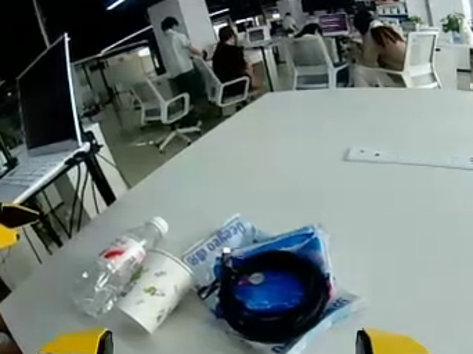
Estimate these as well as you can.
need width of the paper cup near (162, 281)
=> Around 2.0 in.
